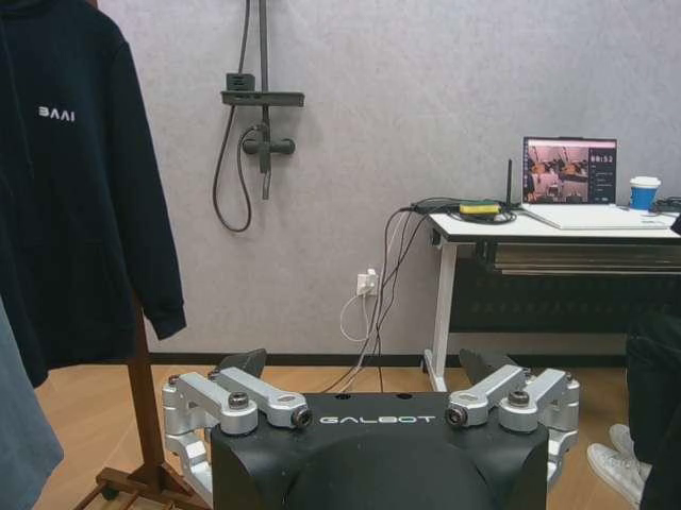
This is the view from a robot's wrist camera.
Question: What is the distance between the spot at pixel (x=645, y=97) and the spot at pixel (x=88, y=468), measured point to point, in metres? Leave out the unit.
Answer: 2.275

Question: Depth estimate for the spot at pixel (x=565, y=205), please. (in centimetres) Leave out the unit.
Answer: 142.9

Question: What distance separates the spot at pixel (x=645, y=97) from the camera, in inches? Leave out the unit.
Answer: 60.5

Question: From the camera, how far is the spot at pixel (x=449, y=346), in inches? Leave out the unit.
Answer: 72.3

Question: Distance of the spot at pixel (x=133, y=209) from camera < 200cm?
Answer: yes

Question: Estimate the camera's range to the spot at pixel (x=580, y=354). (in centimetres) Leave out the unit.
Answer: 186.2

